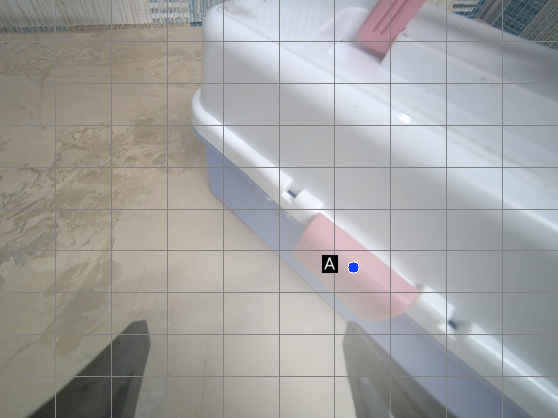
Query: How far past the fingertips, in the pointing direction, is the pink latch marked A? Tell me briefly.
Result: Roughly 1.7cm ahead of the tips.
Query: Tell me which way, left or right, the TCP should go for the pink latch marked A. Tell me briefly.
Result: Looks like right.
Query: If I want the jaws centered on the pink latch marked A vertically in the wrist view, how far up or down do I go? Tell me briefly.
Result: Go 1.8cm up.
